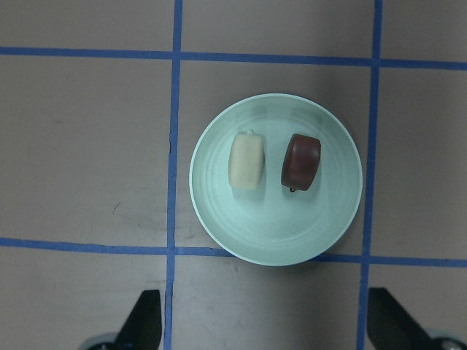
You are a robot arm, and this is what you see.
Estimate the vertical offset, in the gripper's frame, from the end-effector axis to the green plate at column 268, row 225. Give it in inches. down: 1.2 in
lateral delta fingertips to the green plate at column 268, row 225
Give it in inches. right: 1.1 in
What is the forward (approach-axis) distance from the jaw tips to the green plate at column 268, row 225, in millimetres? ~255 mm
